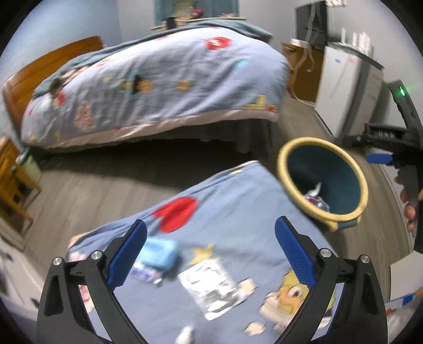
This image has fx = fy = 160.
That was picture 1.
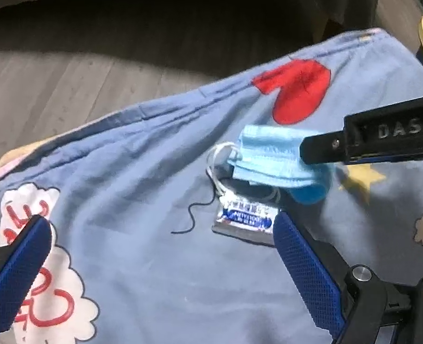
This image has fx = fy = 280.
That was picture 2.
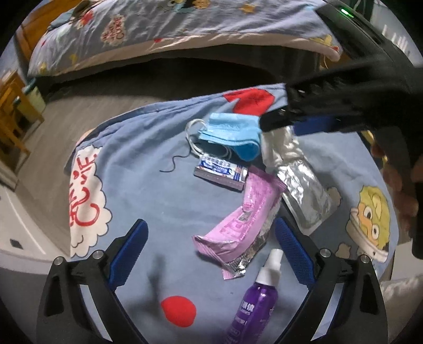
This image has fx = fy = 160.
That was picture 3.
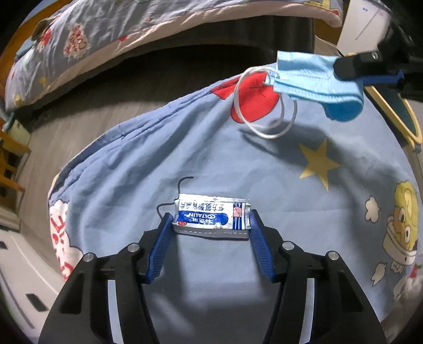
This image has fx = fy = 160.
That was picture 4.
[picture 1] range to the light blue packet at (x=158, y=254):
23 cm
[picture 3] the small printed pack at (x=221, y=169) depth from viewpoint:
18 cm
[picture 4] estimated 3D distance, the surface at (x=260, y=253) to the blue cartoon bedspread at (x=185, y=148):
10 cm
